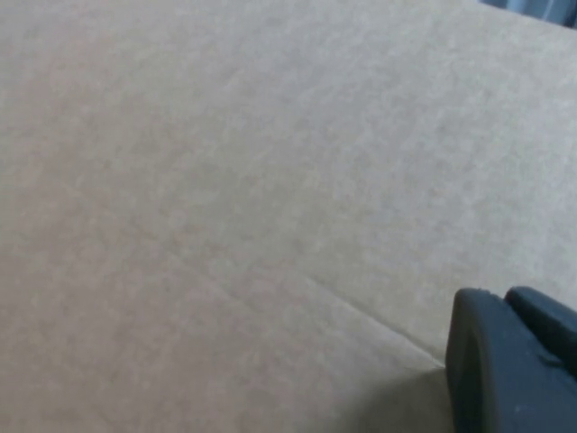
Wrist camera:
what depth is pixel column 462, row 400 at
4.2 in
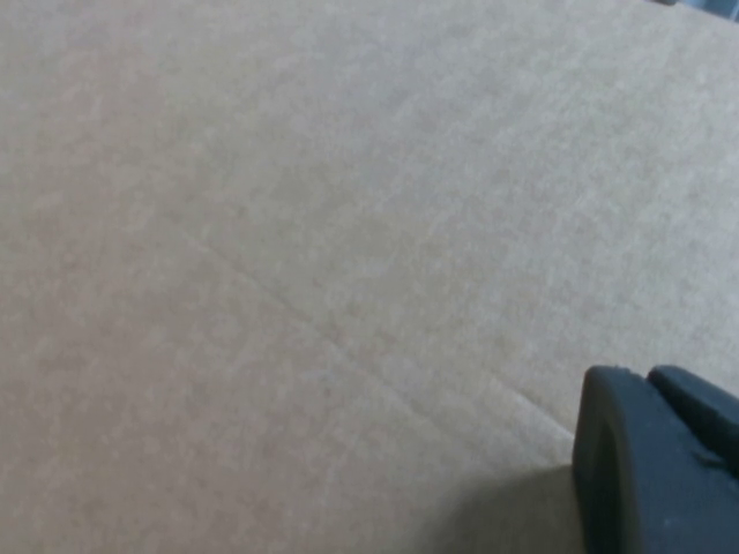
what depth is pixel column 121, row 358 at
5.9 in
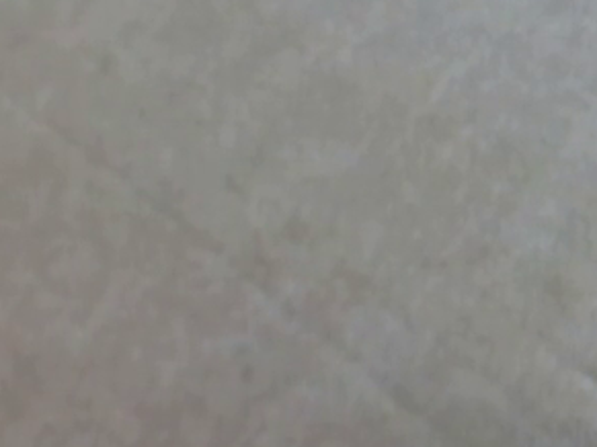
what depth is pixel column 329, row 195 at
6.8 in
